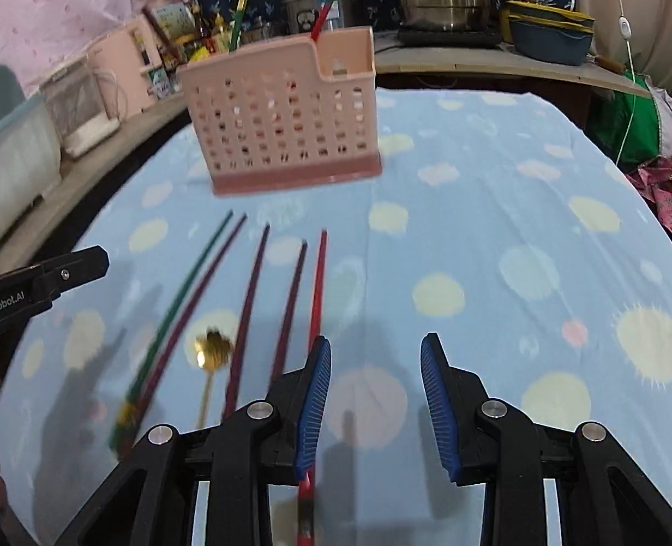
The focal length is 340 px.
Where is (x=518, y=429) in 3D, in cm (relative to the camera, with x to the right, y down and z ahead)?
(4.2, 3.7, 6.5)

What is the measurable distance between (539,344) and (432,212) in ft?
0.471

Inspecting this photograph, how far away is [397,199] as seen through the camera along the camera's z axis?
29.4cm

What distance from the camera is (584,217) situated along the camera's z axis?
9.38 inches

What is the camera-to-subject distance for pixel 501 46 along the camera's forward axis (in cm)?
72.6

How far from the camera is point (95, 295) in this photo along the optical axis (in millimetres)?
282

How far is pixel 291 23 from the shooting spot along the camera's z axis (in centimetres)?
81.8

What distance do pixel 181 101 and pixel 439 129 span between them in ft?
1.829

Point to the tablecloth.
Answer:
[537,234]

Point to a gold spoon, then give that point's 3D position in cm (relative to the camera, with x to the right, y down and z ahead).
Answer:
(210,360), at (-8.3, 5.7, 20.7)

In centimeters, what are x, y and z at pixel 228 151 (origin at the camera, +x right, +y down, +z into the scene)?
(-11.3, -12.2, 32.0)

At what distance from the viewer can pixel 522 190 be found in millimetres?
276

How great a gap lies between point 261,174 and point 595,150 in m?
0.411

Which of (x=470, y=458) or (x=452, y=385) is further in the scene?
(x=452, y=385)

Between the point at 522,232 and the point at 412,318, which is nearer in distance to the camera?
the point at 412,318

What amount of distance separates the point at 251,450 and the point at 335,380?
0.411 ft

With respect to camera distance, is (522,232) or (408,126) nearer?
(522,232)

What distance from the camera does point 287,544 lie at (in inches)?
5.02

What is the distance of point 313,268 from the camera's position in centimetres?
25.4

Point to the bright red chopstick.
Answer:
(316, 333)
